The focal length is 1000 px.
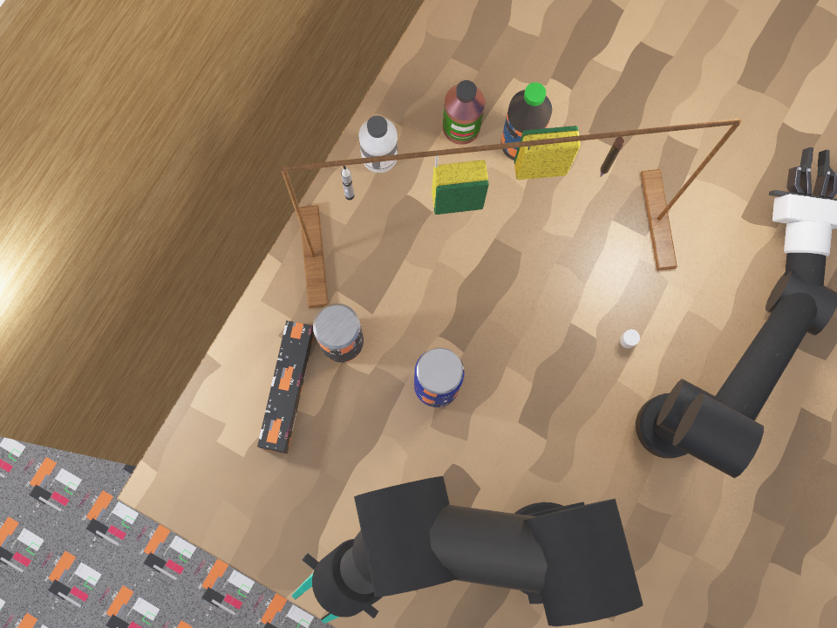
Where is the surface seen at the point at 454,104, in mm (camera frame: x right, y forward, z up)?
(54, 1474, 310)

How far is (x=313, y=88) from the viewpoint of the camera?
2.036 metres

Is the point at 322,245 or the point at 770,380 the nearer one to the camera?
the point at 770,380

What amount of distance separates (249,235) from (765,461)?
116.9cm

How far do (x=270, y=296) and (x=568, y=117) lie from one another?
0.551 meters

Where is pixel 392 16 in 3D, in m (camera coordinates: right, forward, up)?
(-0.060, 2.307, 0.690)

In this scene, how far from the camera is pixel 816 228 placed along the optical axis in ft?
4.754

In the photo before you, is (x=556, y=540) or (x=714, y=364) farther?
(x=714, y=364)

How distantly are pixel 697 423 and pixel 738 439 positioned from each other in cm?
4.9

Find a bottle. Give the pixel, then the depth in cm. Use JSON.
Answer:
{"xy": [463, 112], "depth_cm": 147.6}

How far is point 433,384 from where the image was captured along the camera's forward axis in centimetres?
135.3

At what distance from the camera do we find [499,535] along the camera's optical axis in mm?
1057

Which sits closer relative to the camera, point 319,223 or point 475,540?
point 475,540

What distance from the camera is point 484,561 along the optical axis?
105.5 cm

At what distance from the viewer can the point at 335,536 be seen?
4.761ft

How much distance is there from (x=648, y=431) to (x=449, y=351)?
1.079 ft

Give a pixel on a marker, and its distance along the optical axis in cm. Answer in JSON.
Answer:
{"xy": [612, 155], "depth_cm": 121.4}

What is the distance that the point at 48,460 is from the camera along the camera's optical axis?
237.3 cm

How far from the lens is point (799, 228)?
145.8 cm
